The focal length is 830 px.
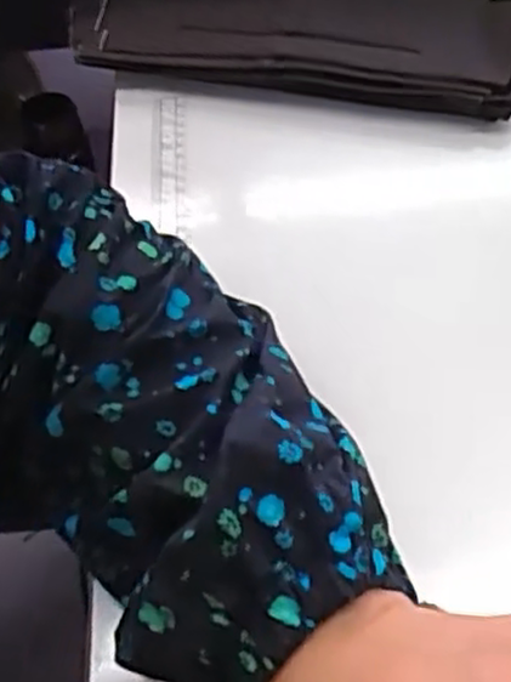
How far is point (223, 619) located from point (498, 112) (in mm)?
355

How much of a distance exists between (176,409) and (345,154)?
0.913 feet

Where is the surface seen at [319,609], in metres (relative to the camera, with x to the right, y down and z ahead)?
(0.021, 0.082, 0.266)

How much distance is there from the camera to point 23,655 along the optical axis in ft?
1.41

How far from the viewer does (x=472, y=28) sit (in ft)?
1.77

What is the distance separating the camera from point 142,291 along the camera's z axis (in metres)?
0.33

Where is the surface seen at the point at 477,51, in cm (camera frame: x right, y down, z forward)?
(14.5, -19.0, 51.6)

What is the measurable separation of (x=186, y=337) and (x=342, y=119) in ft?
0.83

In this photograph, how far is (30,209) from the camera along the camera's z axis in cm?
33.3

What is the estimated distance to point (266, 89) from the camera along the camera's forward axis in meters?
0.52

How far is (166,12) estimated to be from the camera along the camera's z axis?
553 mm

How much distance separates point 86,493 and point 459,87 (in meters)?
0.33

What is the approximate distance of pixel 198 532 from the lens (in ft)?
0.88

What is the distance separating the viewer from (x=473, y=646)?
0.24m

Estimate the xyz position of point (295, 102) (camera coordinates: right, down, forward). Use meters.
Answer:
(0.026, -0.153, 0.518)

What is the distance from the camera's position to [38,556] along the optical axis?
18.38 inches

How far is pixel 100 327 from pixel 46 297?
23 millimetres

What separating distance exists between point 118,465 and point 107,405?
2.3cm
